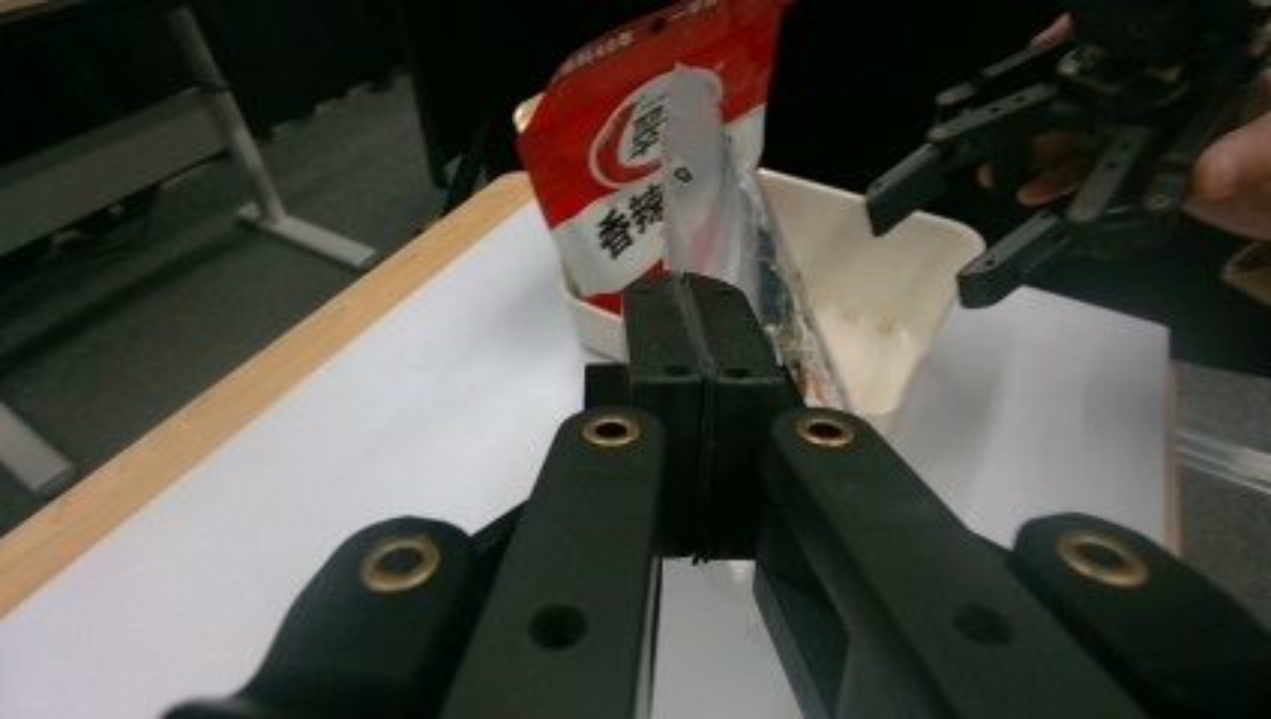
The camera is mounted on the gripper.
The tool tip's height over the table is 24 cm.
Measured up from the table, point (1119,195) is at 19 cm.
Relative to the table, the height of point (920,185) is 17 cm.
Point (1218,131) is 21 cm above the table.
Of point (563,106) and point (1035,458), point (563,106) is higher.
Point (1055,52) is 21 cm above the table.
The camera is 31 cm above the table.
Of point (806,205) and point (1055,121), point (806,205) is lower.
